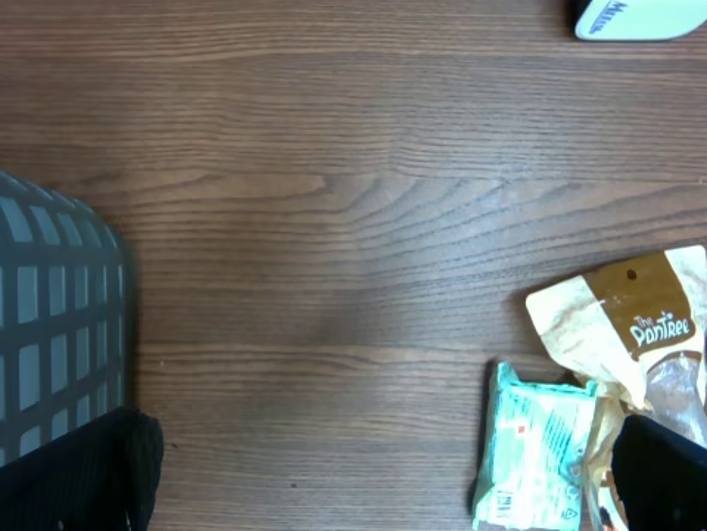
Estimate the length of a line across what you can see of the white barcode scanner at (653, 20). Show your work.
Actual span ~ 8.5 cm
Endpoints: (578, 20), (704, 20)
Span in the image = 704 - 578 = 126 px
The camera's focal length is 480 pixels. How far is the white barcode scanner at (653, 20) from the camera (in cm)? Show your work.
Distance from the camera = focal length * actual span / span in the image = 480 * 8.5 / 126 = 32.4 cm
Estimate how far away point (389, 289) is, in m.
0.348
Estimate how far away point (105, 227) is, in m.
0.302
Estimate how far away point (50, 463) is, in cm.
6.9
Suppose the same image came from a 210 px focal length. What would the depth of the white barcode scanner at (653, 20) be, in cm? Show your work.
Distance from the camera = focal length * actual span / span in the image = 210 * 8.5 / 126 = 14.2 cm
